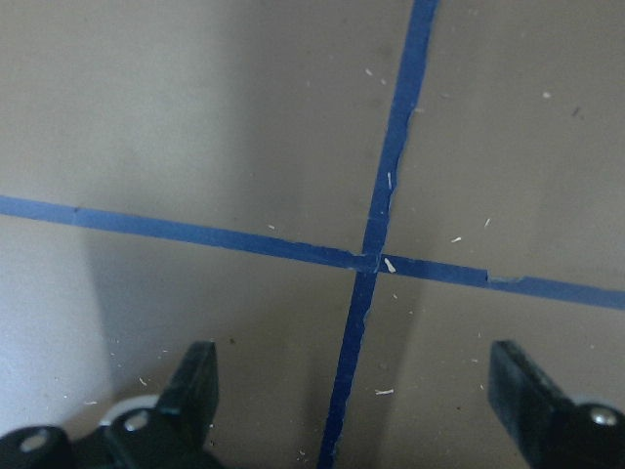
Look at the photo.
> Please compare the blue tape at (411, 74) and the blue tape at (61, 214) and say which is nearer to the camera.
blue tape at (411, 74)
